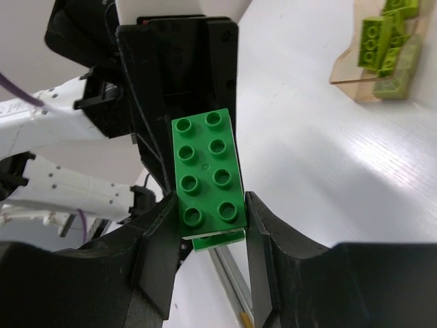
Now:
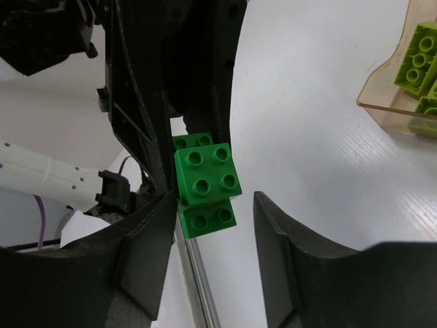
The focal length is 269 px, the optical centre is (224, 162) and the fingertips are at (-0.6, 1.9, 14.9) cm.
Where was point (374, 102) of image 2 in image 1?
[342, 79]
